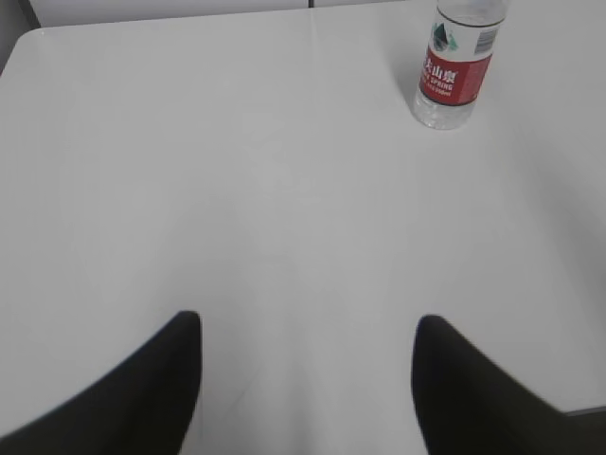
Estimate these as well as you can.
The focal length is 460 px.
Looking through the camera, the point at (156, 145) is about 0.492 metres away.
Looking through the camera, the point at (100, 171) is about 0.470 metres away.
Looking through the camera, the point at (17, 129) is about 0.515 metres away.
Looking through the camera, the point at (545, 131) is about 0.489 metres away.
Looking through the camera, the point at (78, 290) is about 0.383 metres away.
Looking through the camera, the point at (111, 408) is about 0.076 metres away.
